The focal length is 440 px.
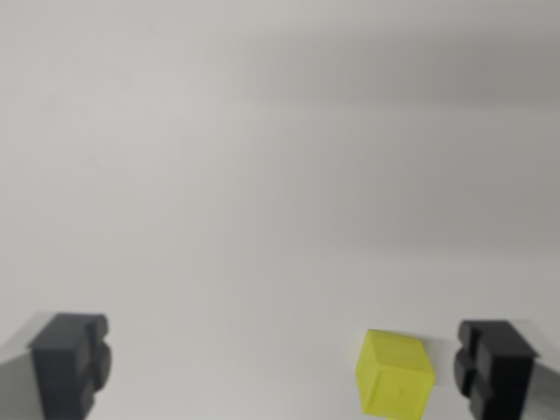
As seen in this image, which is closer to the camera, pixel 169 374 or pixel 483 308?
pixel 483 308

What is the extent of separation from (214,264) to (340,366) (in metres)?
0.167

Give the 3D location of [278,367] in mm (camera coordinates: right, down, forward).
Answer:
(-8, 160, 458)

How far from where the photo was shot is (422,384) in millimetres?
392

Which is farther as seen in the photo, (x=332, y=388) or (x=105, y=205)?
(x=332, y=388)

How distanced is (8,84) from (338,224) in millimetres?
311

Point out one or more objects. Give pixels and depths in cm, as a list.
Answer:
- small yellow cube (393, 375): 39.2 cm
- plain pale grey table (262, 175): 39.5 cm

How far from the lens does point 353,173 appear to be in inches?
15.40

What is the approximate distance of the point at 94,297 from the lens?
0.441 metres

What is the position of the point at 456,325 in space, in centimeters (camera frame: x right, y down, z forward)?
(16.5, 11.1, 43.5)

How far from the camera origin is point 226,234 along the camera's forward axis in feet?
1.359

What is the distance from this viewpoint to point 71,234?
0.421m

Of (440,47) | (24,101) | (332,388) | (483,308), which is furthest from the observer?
(332,388)

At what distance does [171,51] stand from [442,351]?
377mm

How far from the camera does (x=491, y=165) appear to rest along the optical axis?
385 mm

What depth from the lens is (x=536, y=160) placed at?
382 mm

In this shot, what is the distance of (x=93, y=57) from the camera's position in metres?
0.372

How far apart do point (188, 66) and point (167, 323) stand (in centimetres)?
24.8
